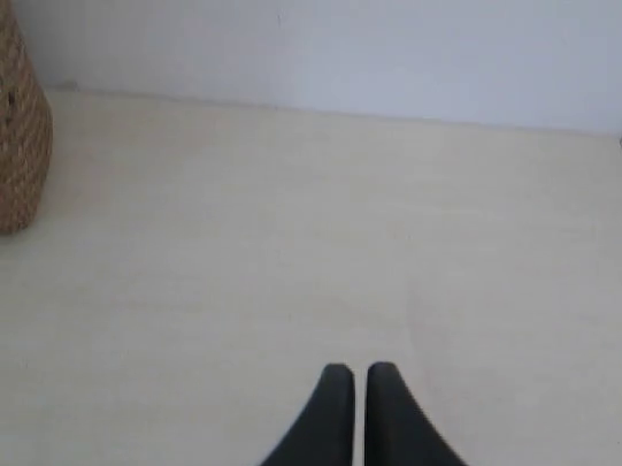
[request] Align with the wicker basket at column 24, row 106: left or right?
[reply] Left
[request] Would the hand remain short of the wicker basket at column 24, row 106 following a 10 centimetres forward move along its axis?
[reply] Yes
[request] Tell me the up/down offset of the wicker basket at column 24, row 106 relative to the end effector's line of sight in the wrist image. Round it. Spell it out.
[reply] Up two centimetres
